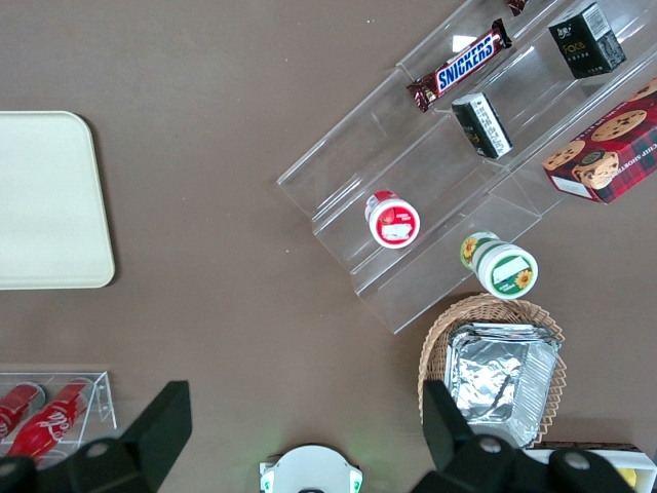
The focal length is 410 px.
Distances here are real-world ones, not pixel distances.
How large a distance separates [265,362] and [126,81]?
456mm

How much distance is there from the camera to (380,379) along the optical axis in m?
0.68

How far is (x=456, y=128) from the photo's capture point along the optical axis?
1.853 ft

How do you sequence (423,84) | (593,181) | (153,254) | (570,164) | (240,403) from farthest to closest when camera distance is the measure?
(240,403) → (153,254) → (423,84) → (570,164) → (593,181)

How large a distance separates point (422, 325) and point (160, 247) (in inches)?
16.68

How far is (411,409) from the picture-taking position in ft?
2.34

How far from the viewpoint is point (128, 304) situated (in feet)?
2.08

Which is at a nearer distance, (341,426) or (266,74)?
(266,74)

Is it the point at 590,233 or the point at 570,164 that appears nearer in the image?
the point at 570,164

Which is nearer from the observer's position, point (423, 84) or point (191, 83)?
point (423, 84)

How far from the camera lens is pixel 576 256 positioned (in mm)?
631

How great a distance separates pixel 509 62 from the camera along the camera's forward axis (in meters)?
0.53

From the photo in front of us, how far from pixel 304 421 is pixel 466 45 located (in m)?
0.63

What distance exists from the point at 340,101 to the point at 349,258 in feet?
0.73

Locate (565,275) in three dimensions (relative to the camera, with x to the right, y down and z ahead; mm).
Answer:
(359, 50, 639)

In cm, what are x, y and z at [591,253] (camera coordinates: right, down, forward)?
(39.5, 1.5, 63.0)

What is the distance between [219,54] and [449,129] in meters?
0.32

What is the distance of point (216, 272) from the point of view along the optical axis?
0.62m

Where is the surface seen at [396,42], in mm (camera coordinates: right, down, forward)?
(81, -263, 535)

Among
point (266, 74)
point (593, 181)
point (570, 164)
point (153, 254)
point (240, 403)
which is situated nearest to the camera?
point (593, 181)

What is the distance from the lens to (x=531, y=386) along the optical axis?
0.63 meters

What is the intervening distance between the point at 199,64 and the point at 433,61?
1.003 ft

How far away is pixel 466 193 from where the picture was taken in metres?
0.59
